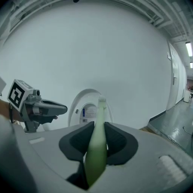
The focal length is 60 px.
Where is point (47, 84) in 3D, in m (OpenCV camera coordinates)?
(-0.513, -0.123, 0.488)

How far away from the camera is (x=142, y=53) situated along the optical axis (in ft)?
1.69

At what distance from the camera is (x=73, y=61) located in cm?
47.2

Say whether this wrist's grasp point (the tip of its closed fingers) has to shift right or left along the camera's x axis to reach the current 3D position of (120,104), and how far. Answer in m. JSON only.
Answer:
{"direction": "right", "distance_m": 0.281}

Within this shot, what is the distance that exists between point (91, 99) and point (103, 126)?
15.12 inches

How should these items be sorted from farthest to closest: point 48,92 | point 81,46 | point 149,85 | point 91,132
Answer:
point 149,85 → point 48,92 → point 81,46 → point 91,132

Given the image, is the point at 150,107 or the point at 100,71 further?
the point at 150,107

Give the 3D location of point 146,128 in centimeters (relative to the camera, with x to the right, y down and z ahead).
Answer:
(94.2, 62.7, 78.7)

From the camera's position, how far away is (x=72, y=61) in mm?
471

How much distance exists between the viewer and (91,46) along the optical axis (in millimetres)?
454

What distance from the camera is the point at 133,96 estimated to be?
0.64 m

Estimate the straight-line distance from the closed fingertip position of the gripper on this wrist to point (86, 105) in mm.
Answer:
408

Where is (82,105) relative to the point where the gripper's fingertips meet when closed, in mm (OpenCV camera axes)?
(-116, 30, 358)

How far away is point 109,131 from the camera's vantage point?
0.298ft

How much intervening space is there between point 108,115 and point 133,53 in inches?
29.75

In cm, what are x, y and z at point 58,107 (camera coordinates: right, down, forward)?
(-11.9, 3.4, 16.0)

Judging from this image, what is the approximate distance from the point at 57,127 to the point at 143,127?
1444 millimetres

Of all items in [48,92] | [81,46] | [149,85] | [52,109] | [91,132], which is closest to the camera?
[91,132]

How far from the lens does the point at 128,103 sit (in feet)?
2.12

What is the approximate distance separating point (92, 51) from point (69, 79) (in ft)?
1.15

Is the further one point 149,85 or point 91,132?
point 149,85

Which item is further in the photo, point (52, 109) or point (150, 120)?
point (150, 120)

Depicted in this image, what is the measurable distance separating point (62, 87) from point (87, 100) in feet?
0.93

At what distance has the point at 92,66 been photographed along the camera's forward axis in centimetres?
50.4

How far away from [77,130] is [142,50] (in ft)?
3.40

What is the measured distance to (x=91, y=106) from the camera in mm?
516

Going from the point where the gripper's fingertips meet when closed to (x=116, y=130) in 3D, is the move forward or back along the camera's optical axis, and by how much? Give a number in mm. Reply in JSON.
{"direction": "back", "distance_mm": 33}
